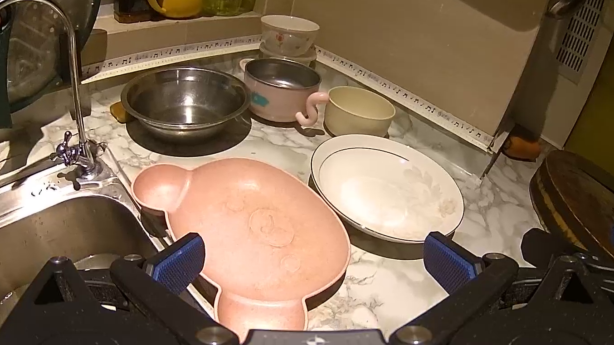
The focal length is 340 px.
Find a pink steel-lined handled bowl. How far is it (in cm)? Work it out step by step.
Position in the image: (282, 88)
Endpoints: (246, 85), (328, 97)
Apparent span = sqrt((328 - 246)**2 + (97 - 85)**2) = 83 px
Physical span ~ 12.8 cm
Depth = focal length * physical span / apparent span = 340 * 12.8 / 83 = 52.4 cm
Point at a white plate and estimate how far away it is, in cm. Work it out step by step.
Position in the image: (387, 187)
Endpoints: (310, 161), (462, 217)
Apparent span = sqrt((462 - 310)**2 + (217 - 161)**2) = 162 px
Physical span ~ 20.3 cm
Depth = focal length * physical span / apparent span = 340 * 20.3 / 162 = 42.6 cm
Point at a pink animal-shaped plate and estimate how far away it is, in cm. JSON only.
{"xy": [250, 228], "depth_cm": 35.4}
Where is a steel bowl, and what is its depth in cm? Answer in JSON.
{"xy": [184, 102], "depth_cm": 53.1}
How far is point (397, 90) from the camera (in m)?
0.611
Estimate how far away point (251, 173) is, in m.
0.396
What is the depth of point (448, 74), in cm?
53.5
